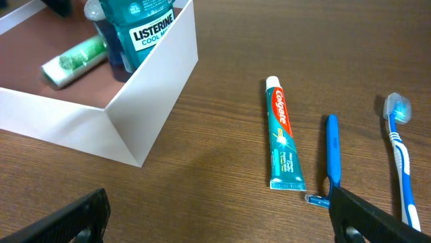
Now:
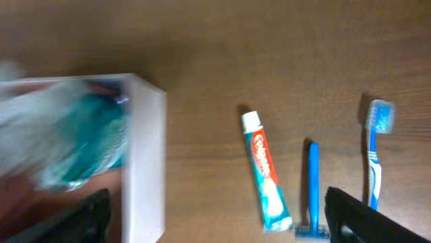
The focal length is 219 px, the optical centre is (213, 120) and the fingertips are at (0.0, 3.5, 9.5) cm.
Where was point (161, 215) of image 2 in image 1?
[153, 143]
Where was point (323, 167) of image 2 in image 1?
[342, 140]
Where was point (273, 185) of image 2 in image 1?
[287, 136]
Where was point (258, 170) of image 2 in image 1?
[274, 117]
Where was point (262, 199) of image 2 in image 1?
[273, 148]
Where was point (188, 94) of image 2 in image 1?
[218, 65]
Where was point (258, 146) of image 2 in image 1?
[277, 99]
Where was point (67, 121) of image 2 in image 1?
out of view
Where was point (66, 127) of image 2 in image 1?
out of view
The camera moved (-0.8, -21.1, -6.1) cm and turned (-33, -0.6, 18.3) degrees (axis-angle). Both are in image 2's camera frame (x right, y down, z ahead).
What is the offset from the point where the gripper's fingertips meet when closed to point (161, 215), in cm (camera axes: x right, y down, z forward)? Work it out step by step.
Same point in image 1: (153, 143)
Lens distortion: small
Without the rotation = (153, 143) rotated by (33, 0.6, -18.3) degrees = (140, 31)
Shift in y = 31 − 215 = -184 px
Pixels from centre = 31 − 120 = -89 px
Depth = (focal length × move down − pixels from centre × move ahead) ÷ shift = (219 × (-21.1) − (-89) × (-6.1)) ÷ (-184) = (-4620.9 − 542.9) ÷ (-184) = -5163.8 ÷ (-184) = 28.1 cm
Right of the camera = (x − centre x) × depth ÷ focal length = (161 − 213) × 28.1 ÷ 219 = -6.7 cm
Down from the camera = (y − centre y) × depth ÷ focal length = (215 − 120) × 28.1 ÷ 219 = 12.2 cm
Offset = (right, down, depth) − fingertips = (-6.7, 12.2, 28.1) − (0.0, 3.5, 9.5) = (-6.7, 8.7, 18.6) cm
Is that point where the fingertips would close? no
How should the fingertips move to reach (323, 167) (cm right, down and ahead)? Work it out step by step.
Same point in image 1: (342, 140)
Lens distortion: small
Without the rotation = (342, 140) rotated by (33, 0.6, -18.3) degrees = (347, -48)
Shift in y = -48 − 167 = -215 px
Pixels from centre = -48 − 120 = -168 px
Depth = (focal length × move down − pixels from centre × move ahead) ÷ shift = (219 × (-21.1) − (-168) × (-6.1)) ÷ (-215) = (-4620.9 − 1024.8) ÷ (-215) = -5645.7 ÷ (-215) = 26.3 cm
Right of the camera = (x − centre x) × depth ÷ focal length = (323 − 213) × 26.3 ÷ 219 = 13.2 cm
Down from the camera = (y − centre y) × depth ÷ focal length = (167 − 120) × 26.3 ÷ 219 = 5.6 cm
Offset = (right, down, depth) − fingertips = (13.2, 5.6, 26.3) − (0.0, 3.5, 9.5) = (13.2, 2.1, 16.8) cm
Is that point where the fingertips would close? no
